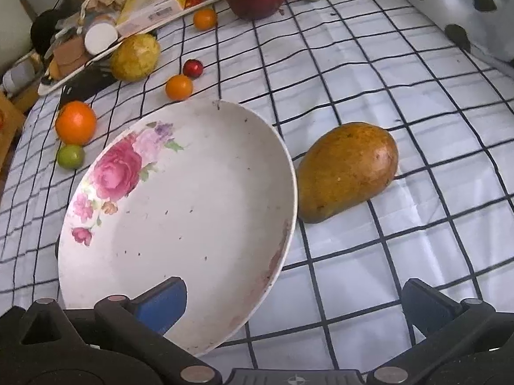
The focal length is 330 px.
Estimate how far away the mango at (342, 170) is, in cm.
20.7
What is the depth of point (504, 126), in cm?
20.8
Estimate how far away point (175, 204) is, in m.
0.239
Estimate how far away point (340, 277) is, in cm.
19.1
